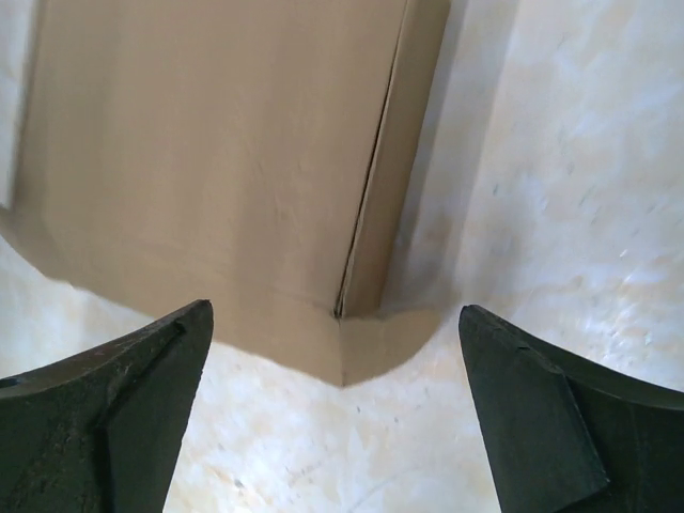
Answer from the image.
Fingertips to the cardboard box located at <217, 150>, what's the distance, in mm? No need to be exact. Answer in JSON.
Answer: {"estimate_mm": 129}
